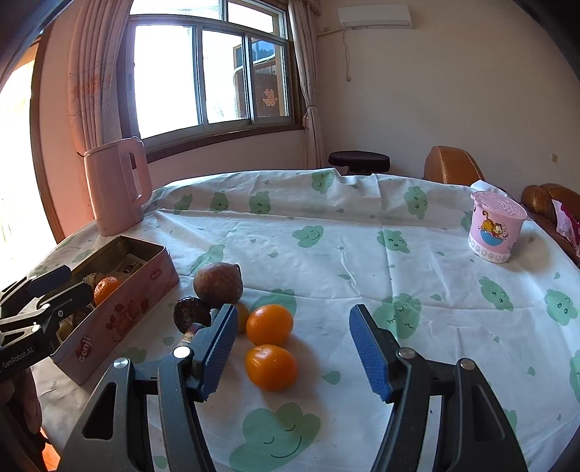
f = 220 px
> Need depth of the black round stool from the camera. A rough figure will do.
181 centimetres
